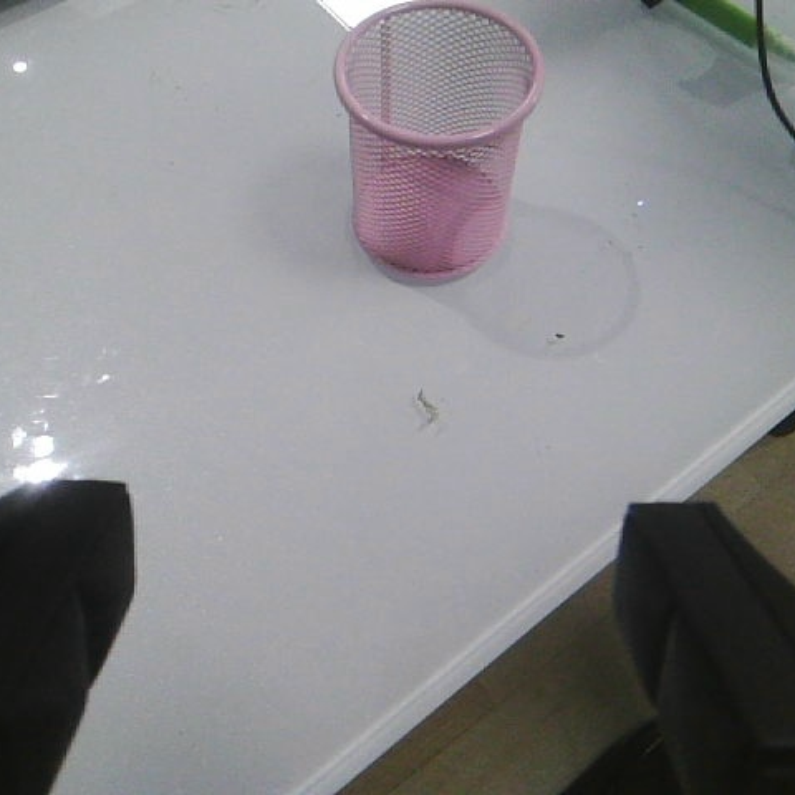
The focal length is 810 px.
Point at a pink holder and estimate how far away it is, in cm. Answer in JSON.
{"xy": [439, 81], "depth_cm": 39.9}
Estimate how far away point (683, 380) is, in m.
0.383
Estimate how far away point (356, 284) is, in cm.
41.4
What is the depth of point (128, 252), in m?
0.427
